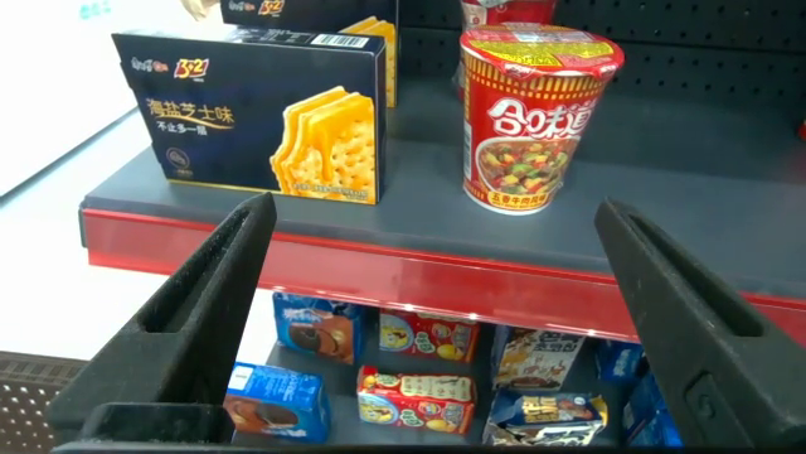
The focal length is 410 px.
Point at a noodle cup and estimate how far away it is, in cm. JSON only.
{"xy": [539, 120], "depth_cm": 27.6}
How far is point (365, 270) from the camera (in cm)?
32.5
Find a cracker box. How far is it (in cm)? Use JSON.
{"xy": [252, 120], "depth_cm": 32.2}
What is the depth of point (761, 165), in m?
0.392
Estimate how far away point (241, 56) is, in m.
0.293
